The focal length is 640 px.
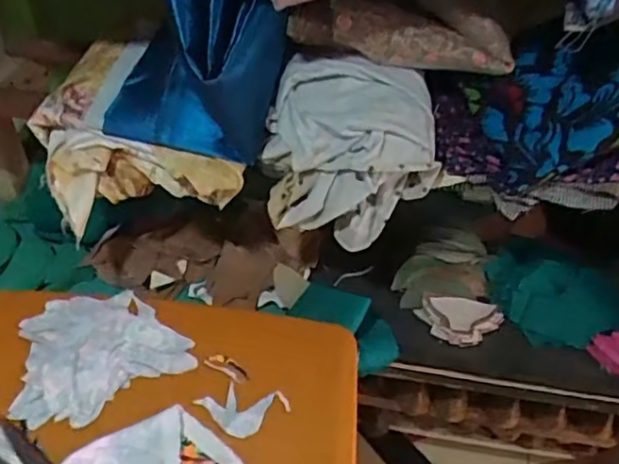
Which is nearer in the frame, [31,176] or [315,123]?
[315,123]

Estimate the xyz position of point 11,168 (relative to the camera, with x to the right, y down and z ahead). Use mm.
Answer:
(-490, -105, 1050)

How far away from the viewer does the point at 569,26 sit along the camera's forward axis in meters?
0.609

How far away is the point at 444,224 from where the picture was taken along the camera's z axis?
0.954m

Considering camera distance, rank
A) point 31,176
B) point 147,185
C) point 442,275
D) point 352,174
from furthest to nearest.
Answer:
1. point 31,176
2. point 442,275
3. point 147,185
4. point 352,174

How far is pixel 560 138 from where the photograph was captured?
25.65 inches

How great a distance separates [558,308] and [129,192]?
59.9cm

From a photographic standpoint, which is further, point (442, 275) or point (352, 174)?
point (442, 275)

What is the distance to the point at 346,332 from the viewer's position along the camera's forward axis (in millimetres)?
752

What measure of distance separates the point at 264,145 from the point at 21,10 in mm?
624

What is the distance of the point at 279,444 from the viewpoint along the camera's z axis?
0.669m

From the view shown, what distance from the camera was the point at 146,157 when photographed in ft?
2.379

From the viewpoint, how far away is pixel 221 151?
28.02 inches

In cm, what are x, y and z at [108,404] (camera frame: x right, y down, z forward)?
(-21.8, 18.6, 69.0)

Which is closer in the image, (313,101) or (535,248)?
(313,101)

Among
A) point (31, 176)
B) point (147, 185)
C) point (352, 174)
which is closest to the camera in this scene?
point (352, 174)

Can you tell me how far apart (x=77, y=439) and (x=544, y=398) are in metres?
0.604

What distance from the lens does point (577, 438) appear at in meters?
1.047

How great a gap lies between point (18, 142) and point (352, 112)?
62.9 cm

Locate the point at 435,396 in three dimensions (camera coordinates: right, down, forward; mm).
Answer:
(201, 263, 1020)

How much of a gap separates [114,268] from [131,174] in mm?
223

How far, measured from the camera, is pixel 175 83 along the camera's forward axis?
0.742 metres

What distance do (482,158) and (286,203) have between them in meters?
0.223
